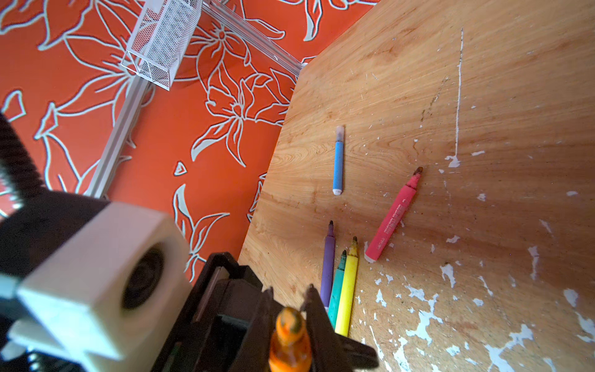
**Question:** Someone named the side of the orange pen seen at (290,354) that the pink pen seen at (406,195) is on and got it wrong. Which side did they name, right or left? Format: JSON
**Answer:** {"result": "left"}

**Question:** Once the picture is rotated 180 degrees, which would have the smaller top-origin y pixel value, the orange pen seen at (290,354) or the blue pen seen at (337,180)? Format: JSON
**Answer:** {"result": "the orange pen"}

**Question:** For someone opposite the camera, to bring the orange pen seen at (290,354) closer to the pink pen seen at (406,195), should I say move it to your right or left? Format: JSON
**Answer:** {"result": "left"}

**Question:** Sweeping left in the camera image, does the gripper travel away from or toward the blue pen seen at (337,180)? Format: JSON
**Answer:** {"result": "away from"}

